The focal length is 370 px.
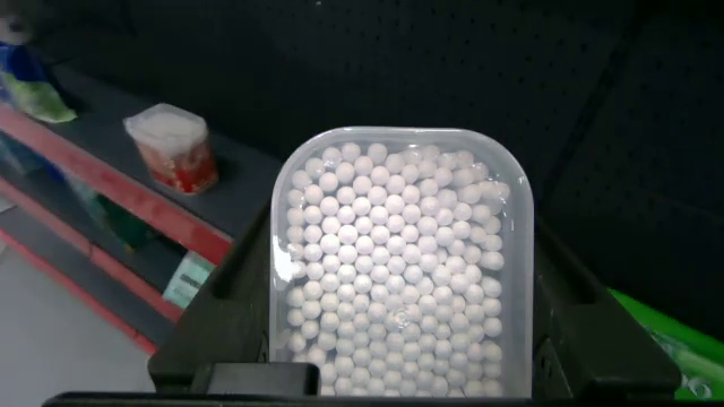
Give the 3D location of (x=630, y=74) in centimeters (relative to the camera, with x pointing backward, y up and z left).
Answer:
(-38.3, 13.4, -27.7)

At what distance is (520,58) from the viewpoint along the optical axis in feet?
1.41

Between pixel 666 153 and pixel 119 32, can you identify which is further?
pixel 119 32

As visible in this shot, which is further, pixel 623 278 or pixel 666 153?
pixel 623 278

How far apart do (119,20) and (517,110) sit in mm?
824

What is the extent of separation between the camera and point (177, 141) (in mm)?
421

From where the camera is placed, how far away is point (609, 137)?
1.407ft

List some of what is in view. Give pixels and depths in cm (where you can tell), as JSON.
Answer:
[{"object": "red-label tub", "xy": [170, 147], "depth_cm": 41.8}, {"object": "clear plastic tub", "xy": [403, 282]}]

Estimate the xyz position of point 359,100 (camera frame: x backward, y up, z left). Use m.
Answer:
(-0.587, 0.163, 0.004)

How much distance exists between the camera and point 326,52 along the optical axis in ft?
1.87

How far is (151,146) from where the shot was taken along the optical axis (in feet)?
1.41

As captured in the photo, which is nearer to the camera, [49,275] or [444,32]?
[444,32]

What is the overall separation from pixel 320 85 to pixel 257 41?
13.6 cm

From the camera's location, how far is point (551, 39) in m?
0.40

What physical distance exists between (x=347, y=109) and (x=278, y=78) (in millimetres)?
146

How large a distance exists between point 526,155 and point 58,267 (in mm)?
1481

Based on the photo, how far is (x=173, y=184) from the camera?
1.508 feet

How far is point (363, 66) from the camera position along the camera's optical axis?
55.1 centimetres
